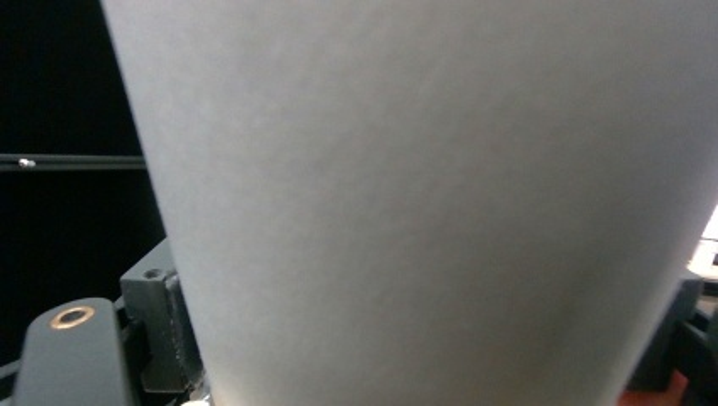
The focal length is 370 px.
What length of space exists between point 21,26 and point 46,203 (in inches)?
16.20

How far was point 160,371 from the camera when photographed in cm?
8.4

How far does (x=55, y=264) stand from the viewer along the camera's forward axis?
93.2 cm

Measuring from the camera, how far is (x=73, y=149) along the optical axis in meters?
0.953

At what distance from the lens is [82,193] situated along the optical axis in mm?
975

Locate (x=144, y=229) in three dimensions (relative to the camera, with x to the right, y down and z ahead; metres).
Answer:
(-0.667, 0.084, 1.148)

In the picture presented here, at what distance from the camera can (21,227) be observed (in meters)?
0.861

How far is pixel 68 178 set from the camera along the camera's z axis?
94.2 centimetres

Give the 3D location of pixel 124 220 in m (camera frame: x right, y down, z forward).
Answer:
(-0.693, 0.054, 1.086)

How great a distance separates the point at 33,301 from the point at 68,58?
0.613 metres

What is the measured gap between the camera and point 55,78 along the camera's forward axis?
2.962 ft

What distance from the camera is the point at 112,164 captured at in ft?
3.406

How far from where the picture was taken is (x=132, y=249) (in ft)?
3.672

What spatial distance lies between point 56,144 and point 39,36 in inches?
9.98

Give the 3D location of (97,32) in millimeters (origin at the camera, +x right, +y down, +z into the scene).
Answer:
(-699, -456, 980)
